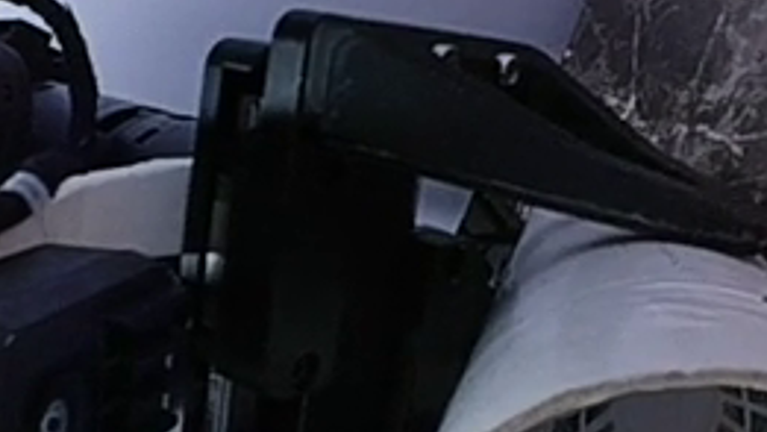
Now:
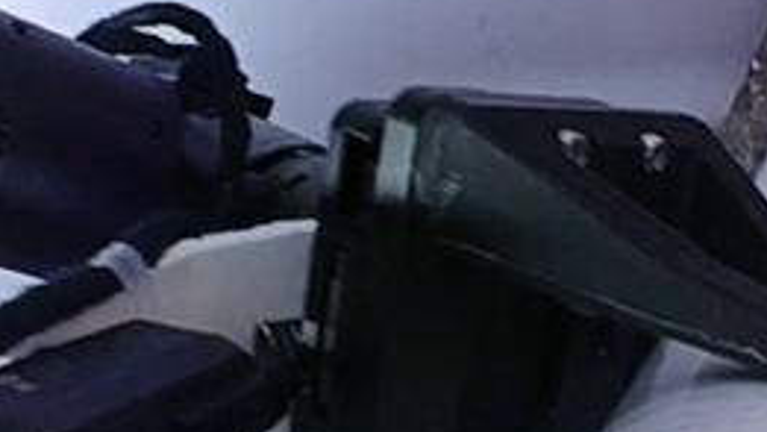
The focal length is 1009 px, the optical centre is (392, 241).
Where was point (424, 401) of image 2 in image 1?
moved
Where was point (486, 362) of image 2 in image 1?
moved
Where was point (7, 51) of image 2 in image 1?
moved
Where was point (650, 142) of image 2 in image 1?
moved
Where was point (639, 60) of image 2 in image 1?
hidden
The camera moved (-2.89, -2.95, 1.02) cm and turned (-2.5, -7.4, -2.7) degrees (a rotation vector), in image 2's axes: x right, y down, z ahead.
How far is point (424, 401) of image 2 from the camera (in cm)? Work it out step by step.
In image 1: it moved, so can't triangulate
Depth ≈ 17.8 cm
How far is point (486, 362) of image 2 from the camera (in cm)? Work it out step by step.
In image 1: it moved, so can't triangulate
Depth ≈ 18.4 cm
